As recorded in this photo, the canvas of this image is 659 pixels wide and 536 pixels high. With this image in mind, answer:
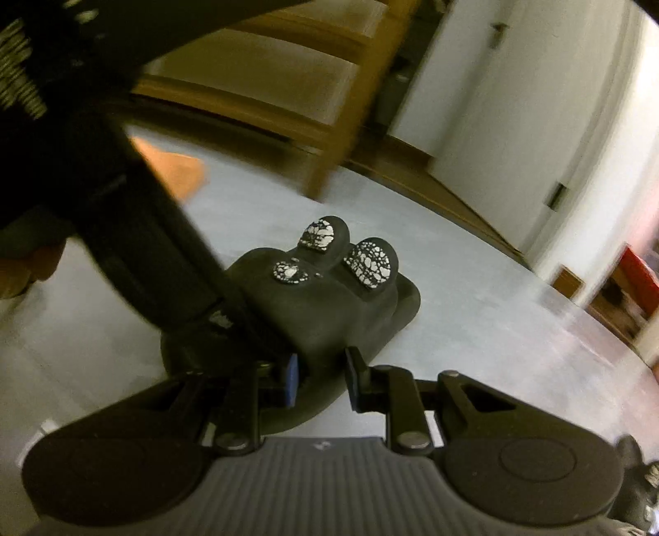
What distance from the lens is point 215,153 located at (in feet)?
1.85

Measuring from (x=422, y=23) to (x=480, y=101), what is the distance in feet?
1.93

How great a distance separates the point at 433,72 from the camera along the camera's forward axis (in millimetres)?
1455

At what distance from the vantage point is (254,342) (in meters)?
0.12

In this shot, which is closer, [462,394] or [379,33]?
[462,394]

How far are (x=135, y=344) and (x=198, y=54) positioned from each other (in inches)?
36.09

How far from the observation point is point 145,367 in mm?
181

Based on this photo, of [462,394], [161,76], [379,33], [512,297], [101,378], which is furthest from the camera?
[161,76]

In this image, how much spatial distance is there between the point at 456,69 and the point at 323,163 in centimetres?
157.0

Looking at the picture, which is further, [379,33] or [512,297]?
[512,297]

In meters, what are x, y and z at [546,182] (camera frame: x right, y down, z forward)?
(0.788, -0.344, 0.861)

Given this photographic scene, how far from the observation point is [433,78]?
147.9 centimetres

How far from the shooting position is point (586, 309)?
85.5 cm

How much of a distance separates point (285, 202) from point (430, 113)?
1564mm

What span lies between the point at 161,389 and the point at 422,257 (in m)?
0.50

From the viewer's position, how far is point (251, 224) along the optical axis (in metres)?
0.39

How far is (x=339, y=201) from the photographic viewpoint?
1.920 feet

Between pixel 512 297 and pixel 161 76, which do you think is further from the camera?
pixel 161 76

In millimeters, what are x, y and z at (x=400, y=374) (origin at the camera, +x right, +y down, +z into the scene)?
(24, 30, 92)

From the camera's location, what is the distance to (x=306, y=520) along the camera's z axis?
3.7cm

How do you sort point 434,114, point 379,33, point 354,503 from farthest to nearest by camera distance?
point 434,114, point 379,33, point 354,503

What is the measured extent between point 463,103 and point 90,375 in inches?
73.11

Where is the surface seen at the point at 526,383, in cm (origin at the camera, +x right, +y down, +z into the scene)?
(27.2, 14.2, 33.7)
